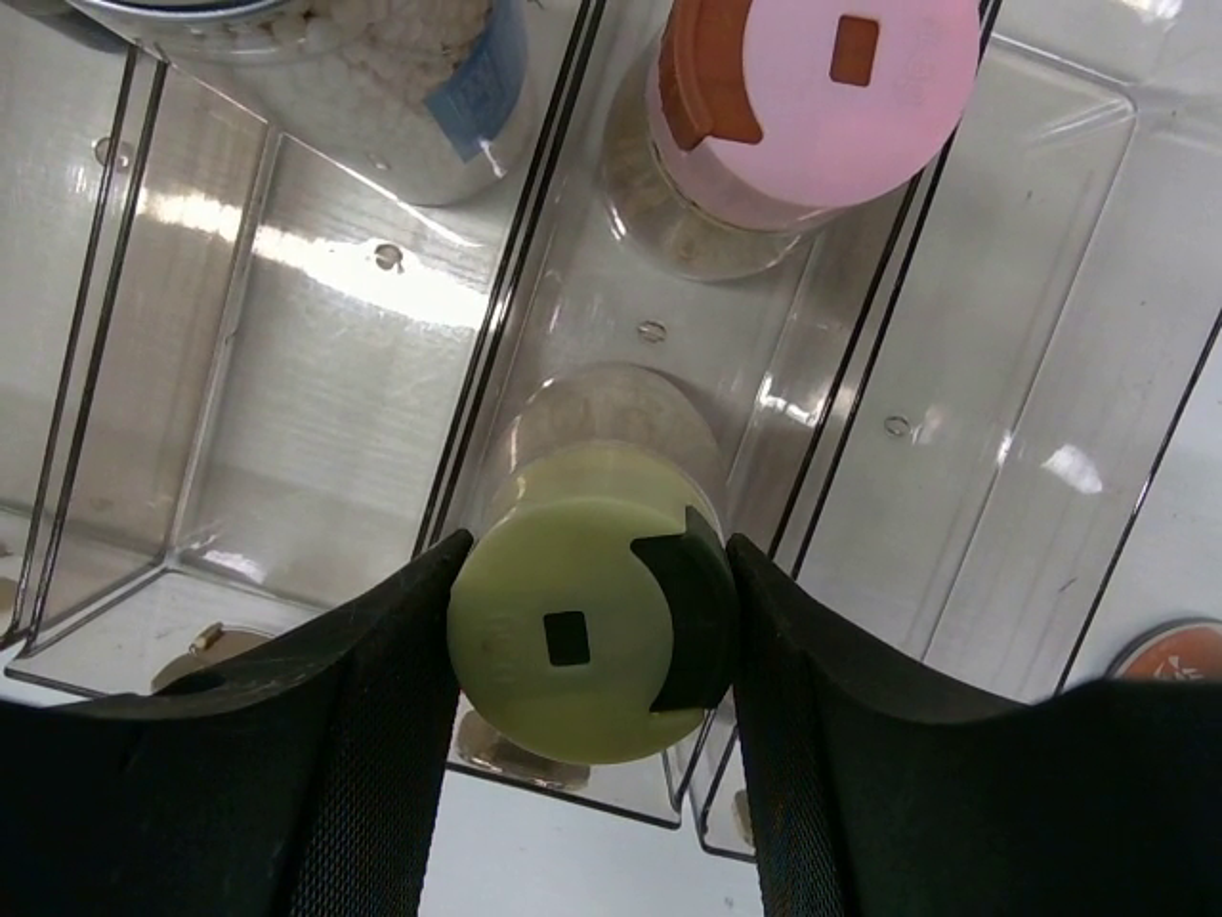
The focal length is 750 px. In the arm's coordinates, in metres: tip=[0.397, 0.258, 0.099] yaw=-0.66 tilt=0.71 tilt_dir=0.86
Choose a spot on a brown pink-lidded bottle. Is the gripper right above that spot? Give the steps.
Brown pink-lidded bottle: at (812, 86)
Where the gripper would land: (598, 549)
Gap right in the image ≈ 0.032 m
Gap up in the image ≈ 0.078 m
Image right, in the arm's axes = (cos(yaw), sin(yaw)) = (cos(-0.66), sin(-0.66)) = (0.790, -0.613)
Image up, in the arm's axes = (-sin(yaw), cos(yaw)) = (0.613, 0.790)
Move = gap right · image right + gap up · image up = 0.032 · (0.790, -0.613) + 0.078 · (0.613, 0.790) = (0.073, 0.042) m
Goal = tip + move = (0.397, 0.258) + (0.073, 0.042) = (0.470, 0.300) m
Distance to move = √(0.073² + 0.042²) = 0.084 m
Lined up (within 0.02 m)? 0.084 ≥ 0.02, so no
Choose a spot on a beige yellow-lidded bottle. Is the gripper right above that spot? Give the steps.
Beige yellow-lidded bottle: at (556, 652)
Where the gripper would land: (598, 549)
Gap right in the image ≈ -0.007 m
Gap up in the image ≈ -0.008 m
Image right, in the arm's axes = (cos(yaw), sin(yaw)) = (cos(-0.66), sin(-0.66)) = (0.790, -0.613)
Image up, in the arm's axes = (-sin(yaw), cos(yaw)) = (0.613, 0.790)
Move = gap right · image right + gap up · image up = -0.007 · (0.790, -0.613) + (-0.008) · (0.613, 0.790) = (-0.010, -0.002) m
Goal = tip + move = (0.397, 0.258) + (-0.010, -0.002) = (0.387, 0.256) m
Distance to move = √((-0.010)² + (-0.002)²) = 0.010 m
Lined up (within 0.02 m)? 0.010 < 0.02, so yes
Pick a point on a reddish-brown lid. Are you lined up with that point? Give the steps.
Reddish-brown lid: at (1169, 660)
Where the gripper would land: (598, 549)
Gap right in the image ≈ 0.181 m
Gap up in the image ≈ -0.061 m
Image right, in the arm's axes = (cos(yaw), sin(yaw)) = (cos(-0.66), sin(-0.66)) = (0.790, -0.613)
Image up, in the arm's axes = (-sin(yaw), cos(yaw)) = (0.613, 0.790)
Move = gap right · image right + gap up · image up = 0.181 · (0.790, -0.613) + (-0.061) · (0.613, 0.790) = (0.106, -0.159) m
Goal = tip + move = (0.397, 0.258) + (0.106, -0.159) = (0.503, 0.099) m
Distance to move = √(0.106² + (-0.159)²) = 0.191 m
Lined up (within 0.02 m)? 0.191 ≥ 0.02, so no
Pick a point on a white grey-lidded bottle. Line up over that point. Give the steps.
White grey-lidded bottle: at (365, 79)
Where the gripper would land: (598, 549)
Gap right in the image ≈ -0.032 m
Gap up in the image ≈ 0.077 m
Image right, in the arm's axes = (cos(yaw), sin(yaw)) = (cos(-0.66), sin(-0.66)) = (0.790, -0.613)
Image up, in the arm's axes = (-sin(yaw), cos(yaw)) = (0.613, 0.790)
Move = gap right · image right + gap up · image up = -0.032 · (0.790, -0.613) + 0.077 · (0.613, 0.790) = (0.022, 0.080) m
Goal = tip + move = (0.397, 0.258) + (0.022, 0.080) = (0.419, 0.338) m
Distance to move = √(0.022² + 0.080²) = 0.083 m
Lined up before the move (within 0.02 m)? 0.083 ≥ 0.02, so no
